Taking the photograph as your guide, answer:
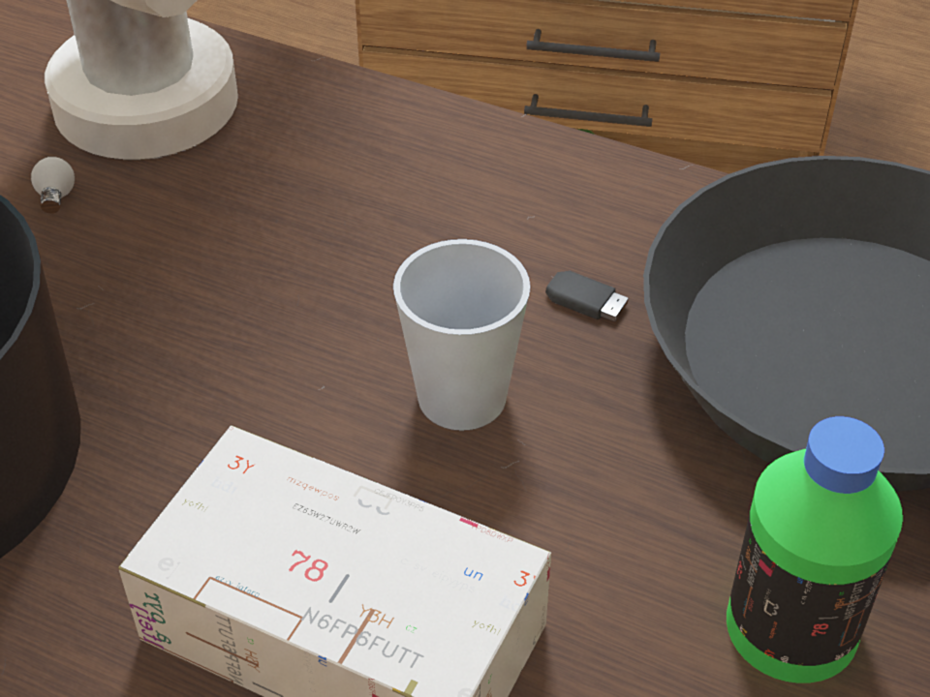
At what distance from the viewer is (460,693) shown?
0.591 m

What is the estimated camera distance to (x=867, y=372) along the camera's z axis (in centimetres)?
78.9

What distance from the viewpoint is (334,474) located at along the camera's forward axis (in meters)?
0.670

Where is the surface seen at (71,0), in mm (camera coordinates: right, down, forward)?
(-239, -211, 875)

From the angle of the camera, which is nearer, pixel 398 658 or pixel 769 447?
pixel 398 658

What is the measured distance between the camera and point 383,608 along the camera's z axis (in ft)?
2.032

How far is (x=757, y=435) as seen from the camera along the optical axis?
0.707m

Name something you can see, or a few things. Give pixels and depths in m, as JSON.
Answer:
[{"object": "box", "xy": [331, 583], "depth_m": 0.628}, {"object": "bulb", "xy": [52, 182], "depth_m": 0.876}]

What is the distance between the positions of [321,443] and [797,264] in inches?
11.91

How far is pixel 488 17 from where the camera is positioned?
68.69 inches

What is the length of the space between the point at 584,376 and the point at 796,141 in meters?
1.102

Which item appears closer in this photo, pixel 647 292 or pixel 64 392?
pixel 64 392

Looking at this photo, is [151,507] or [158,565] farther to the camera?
[151,507]

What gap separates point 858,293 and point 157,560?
1.412 feet

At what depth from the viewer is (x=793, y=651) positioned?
644 millimetres

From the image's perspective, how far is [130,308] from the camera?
830mm

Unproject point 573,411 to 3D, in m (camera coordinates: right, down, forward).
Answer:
(0.058, 0.034, 0.775)

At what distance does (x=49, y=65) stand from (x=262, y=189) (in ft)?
0.553
